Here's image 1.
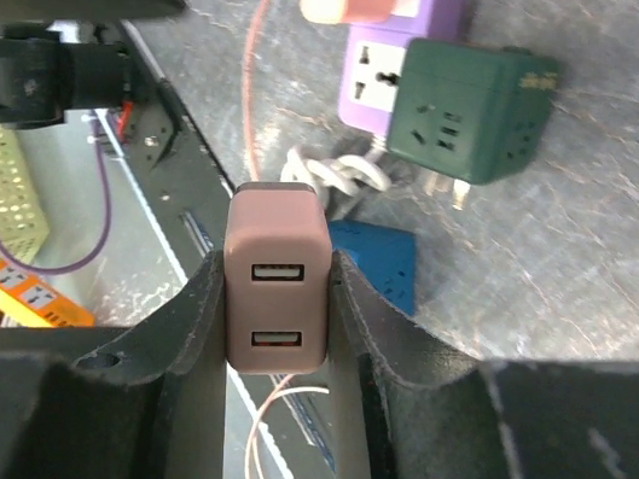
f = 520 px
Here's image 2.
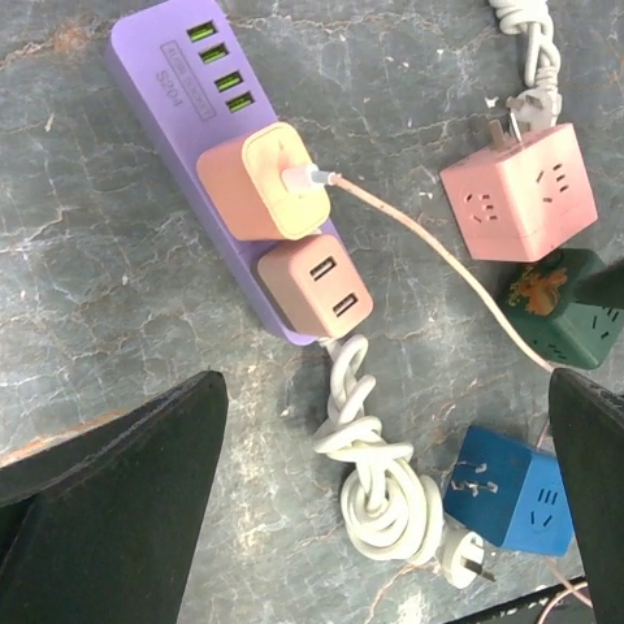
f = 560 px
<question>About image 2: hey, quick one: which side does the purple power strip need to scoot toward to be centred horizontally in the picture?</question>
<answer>Right</answer>
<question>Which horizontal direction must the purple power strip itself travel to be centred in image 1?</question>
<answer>Left</answer>
